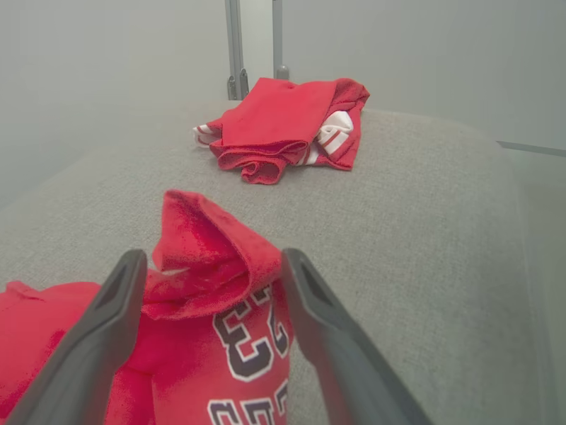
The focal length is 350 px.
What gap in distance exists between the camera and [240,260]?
0.372 ft

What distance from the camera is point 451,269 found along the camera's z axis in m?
0.262

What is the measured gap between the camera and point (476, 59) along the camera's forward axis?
0.959m

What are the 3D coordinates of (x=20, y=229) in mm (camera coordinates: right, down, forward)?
(-239, 16, 286)

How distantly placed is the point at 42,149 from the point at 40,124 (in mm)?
49

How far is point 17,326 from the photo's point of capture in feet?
0.505

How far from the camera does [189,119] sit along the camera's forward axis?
0.488 m

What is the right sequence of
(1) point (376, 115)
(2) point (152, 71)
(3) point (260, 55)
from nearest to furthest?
1. (1) point (376, 115)
2. (2) point (152, 71)
3. (3) point (260, 55)

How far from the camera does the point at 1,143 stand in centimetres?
53.9

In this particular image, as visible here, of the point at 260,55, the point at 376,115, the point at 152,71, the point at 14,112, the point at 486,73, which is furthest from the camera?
the point at 260,55

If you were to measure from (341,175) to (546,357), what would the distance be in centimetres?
19.4

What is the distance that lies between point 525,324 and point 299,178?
19.2cm

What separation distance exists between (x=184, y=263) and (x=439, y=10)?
1038 mm

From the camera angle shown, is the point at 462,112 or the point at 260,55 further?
the point at 260,55

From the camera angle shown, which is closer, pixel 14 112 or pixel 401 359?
pixel 401 359

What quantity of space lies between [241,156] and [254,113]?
0.079 m

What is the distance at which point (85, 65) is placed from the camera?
65.2 centimetres

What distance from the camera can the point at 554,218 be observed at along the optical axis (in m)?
0.862

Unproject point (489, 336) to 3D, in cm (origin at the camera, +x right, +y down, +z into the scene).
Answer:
(11.8, 7.2, 22.5)

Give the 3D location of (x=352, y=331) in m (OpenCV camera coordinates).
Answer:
(0.014, 0.025, 0.076)

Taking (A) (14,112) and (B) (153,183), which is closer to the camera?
(B) (153,183)

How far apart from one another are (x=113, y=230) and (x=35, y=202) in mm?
130

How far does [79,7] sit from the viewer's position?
60.7 cm
